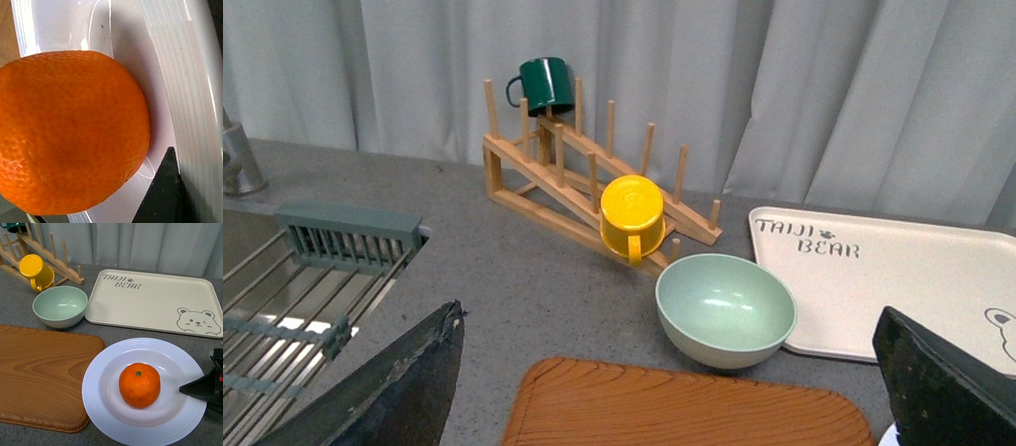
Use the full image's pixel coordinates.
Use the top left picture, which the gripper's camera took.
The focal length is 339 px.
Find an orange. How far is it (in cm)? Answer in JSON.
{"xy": [62, 131], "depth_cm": 12.2}
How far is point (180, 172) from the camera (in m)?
0.088
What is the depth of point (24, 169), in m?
0.118
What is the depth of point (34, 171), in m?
0.119
